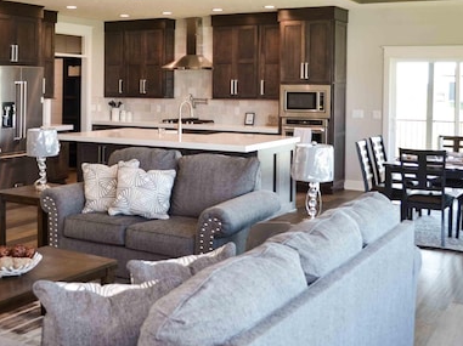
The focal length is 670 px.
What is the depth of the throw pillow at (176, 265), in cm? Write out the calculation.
Edges: (129, 274), (236, 254)
Physical span ≈ 36.0 cm
Span in pixels = √((236 − 129)² + (274 − 254)²) = 109 px
Distance = focal length × physical span ÷ span in pixels = 670 × 36.0 ÷ 109 = 221.3 cm
